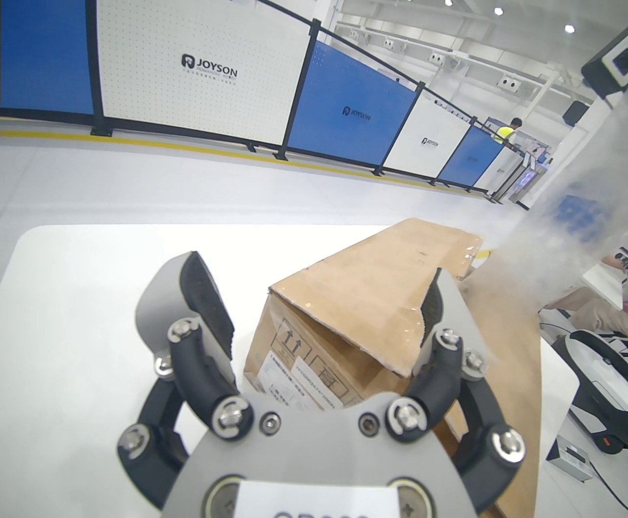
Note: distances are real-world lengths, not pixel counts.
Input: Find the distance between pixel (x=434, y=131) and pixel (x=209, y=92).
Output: 2.99 m
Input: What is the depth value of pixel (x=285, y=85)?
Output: 2.06 m
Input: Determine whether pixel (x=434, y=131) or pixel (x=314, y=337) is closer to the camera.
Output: Pixel (x=314, y=337)
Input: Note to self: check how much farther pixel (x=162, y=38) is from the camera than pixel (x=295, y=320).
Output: 1.30 m
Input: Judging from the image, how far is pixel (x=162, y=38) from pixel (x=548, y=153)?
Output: 7.18 m
